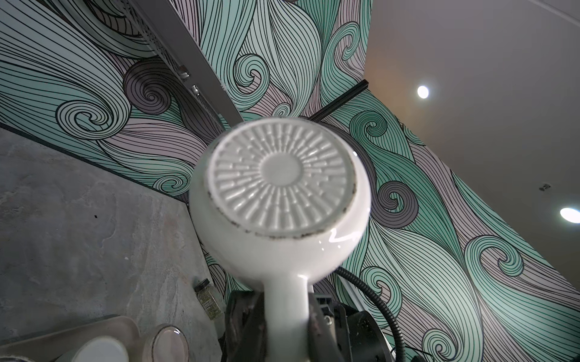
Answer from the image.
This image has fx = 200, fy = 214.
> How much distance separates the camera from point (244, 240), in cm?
Roughly 7.0 cm
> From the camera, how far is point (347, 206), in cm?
Roughly 7.7 cm
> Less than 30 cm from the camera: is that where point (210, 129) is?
No
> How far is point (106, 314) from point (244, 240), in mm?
Roughly 479 mm
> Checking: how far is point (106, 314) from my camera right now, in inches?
Roughly 14.6 in
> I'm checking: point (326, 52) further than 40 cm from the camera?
Yes
